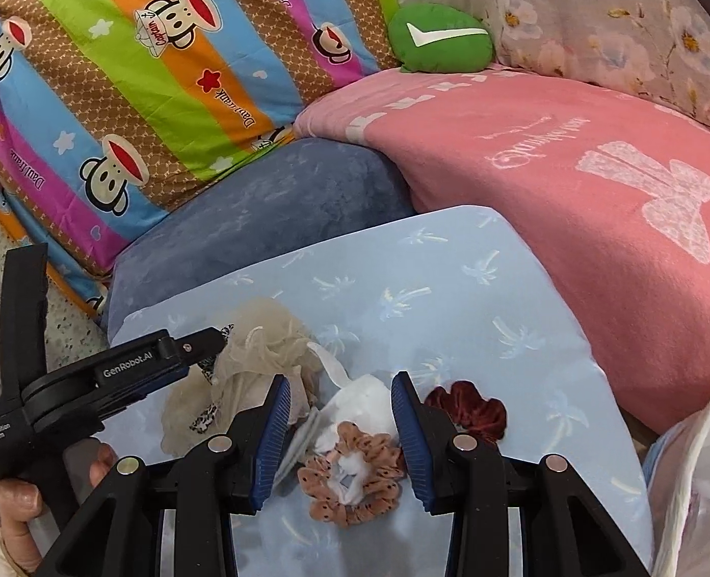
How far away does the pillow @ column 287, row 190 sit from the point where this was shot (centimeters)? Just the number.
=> 62.3
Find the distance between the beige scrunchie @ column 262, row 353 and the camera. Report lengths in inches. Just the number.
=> 9.0
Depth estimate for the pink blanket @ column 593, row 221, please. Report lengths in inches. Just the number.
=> 10.3
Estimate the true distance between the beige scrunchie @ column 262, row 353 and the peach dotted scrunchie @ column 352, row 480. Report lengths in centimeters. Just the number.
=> 11.6
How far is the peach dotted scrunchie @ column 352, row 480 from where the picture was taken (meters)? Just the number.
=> 0.192
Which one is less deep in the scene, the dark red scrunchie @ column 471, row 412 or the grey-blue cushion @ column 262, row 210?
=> dark red scrunchie
